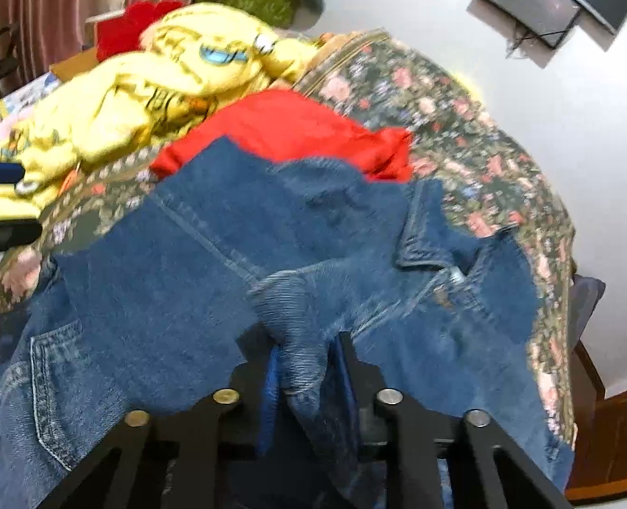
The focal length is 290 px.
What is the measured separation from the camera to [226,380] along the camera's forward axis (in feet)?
0.441

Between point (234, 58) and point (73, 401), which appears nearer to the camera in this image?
point (73, 401)

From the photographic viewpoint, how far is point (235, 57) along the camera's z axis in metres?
0.343

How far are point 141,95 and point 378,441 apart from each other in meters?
0.412

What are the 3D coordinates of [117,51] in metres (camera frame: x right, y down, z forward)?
(-0.338, -0.367, 0.333)

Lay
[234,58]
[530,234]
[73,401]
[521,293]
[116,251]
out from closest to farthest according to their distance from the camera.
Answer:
[73,401] < [116,251] < [521,293] < [234,58] < [530,234]

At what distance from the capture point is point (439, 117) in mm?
485

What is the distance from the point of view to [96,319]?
137 millimetres

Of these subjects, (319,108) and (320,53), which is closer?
(319,108)

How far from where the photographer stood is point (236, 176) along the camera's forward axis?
0.773 feet

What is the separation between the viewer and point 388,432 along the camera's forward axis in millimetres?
64

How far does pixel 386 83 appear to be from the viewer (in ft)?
1.505

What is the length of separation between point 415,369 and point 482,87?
4.425 ft

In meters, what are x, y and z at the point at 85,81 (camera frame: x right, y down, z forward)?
(-0.319, -0.254, 0.265)

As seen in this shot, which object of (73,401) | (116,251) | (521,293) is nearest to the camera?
(73,401)

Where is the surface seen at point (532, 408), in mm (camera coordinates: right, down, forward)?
(199, 133, 179)

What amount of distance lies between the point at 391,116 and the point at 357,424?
0.510 metres

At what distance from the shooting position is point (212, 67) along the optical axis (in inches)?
12.87

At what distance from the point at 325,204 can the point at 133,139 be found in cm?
25.6

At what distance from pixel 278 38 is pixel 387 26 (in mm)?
1043

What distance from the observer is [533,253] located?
0.406 metres

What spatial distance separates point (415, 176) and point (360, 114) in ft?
0.511
